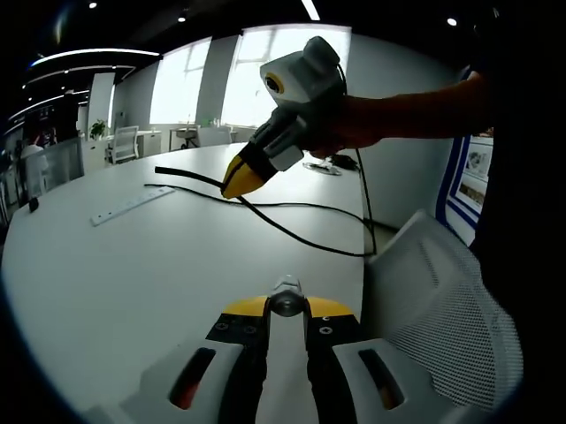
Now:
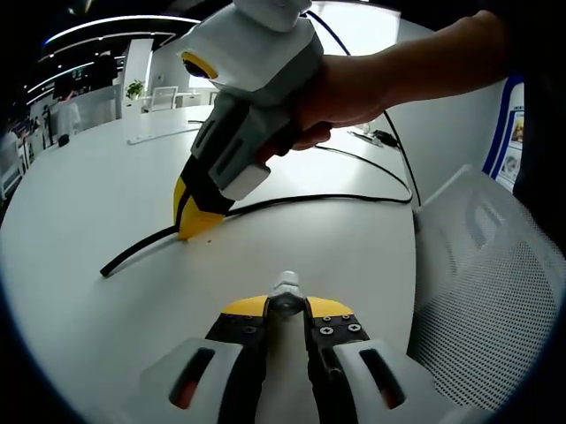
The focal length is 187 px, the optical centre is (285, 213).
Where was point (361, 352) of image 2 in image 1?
on the gripper
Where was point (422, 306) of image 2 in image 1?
hidden
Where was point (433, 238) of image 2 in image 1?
[387, 288]
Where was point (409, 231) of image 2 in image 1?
[361, 288]
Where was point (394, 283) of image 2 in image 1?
hidden
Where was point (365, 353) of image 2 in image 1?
on the gripper
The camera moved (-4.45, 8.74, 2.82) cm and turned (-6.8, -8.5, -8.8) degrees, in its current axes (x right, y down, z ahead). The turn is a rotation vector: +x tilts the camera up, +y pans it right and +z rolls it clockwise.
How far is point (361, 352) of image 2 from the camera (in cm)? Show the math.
In image 1: it moves with the camera, so can't triangulate
Depth ≈ 5.1 cm
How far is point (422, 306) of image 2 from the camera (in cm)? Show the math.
In image 1: hidden, so can't triangulate
Depth ≈ 15.8 cm
